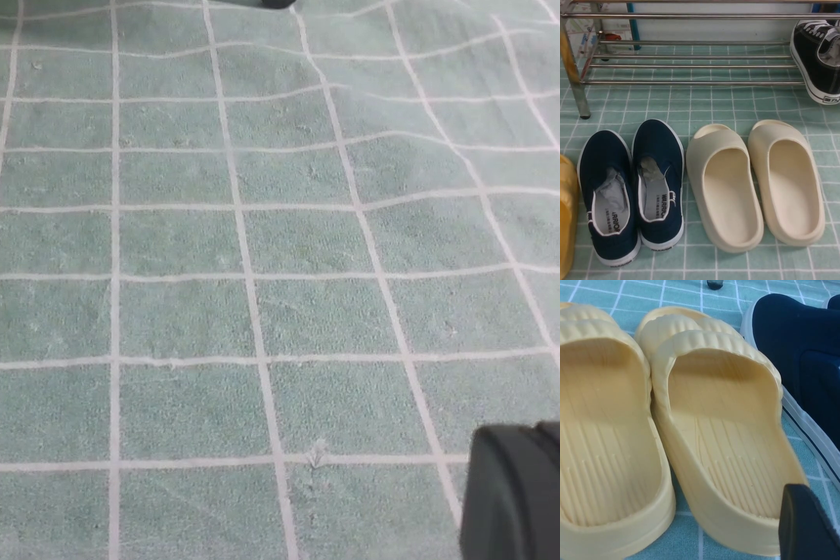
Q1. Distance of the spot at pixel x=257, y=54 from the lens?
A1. 17.0 inches

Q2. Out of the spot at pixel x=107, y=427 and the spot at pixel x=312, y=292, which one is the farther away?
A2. The spot at pixel x=312, y=292

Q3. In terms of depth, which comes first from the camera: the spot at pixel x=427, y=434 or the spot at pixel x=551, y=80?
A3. The spot at pixel x=427, y=434

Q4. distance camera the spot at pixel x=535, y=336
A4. 12.3 inches

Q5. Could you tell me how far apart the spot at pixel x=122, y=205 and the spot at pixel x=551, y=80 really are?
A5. 8.6 inches

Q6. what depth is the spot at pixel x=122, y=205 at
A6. 13.5 inches

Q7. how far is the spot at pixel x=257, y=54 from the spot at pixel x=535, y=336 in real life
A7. 7.9 inches

